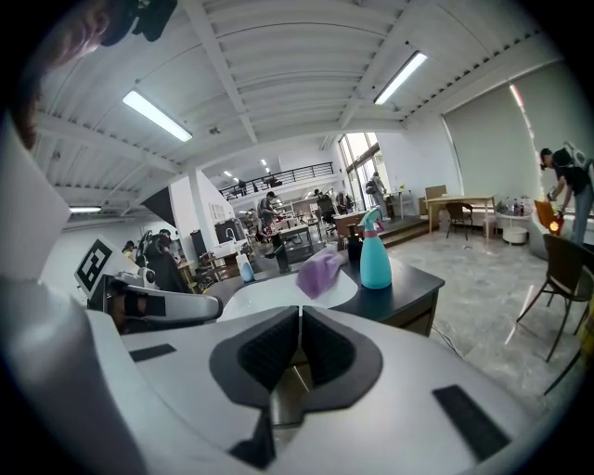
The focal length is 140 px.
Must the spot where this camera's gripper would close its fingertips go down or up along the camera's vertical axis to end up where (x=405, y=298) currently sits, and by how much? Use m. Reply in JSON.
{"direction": "down", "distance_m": 0.084}

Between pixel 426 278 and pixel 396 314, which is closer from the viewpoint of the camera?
pixel 396 314

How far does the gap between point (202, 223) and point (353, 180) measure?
4.473 meters

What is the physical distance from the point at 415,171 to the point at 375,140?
169.5 centimetres

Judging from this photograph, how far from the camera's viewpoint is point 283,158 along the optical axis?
4.006 meters

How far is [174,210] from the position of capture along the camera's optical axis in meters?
2.654

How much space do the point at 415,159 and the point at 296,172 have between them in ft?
10.759

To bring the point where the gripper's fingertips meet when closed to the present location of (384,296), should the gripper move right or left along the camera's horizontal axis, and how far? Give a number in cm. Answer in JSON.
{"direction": "right", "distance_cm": 20.7}

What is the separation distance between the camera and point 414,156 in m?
2.513

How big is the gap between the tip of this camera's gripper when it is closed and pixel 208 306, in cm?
9.2

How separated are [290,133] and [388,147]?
107.17 inches

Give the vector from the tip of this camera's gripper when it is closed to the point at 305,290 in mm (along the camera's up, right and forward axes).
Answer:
(-168, 31, 449)

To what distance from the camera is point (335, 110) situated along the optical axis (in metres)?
2.158

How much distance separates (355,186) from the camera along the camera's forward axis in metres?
4.353

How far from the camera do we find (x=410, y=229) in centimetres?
270.1

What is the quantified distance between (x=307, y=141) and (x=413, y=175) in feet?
10.063

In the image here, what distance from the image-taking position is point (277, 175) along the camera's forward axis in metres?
4.100

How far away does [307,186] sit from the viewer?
4252 millimetres

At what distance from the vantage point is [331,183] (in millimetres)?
4358

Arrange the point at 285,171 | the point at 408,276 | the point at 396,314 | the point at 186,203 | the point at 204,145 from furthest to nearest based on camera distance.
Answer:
the point at 285,171 > the point at 186,203 > the point at 204,145 > the point at 408,276 > the point at 396,314

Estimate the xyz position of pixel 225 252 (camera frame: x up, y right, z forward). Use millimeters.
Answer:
(-271, -1273, 2248)

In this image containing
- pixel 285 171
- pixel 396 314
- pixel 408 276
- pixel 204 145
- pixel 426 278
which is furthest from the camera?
pixel 285 171

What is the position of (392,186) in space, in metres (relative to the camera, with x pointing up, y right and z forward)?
(1.442, 2.643, 3.484)

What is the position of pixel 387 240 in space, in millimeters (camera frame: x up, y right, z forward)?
(-74, 1776, 2584)

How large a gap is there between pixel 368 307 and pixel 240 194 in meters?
4.608

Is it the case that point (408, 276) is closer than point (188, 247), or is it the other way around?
point (408, 276)

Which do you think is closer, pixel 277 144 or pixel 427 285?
pixel 427 285
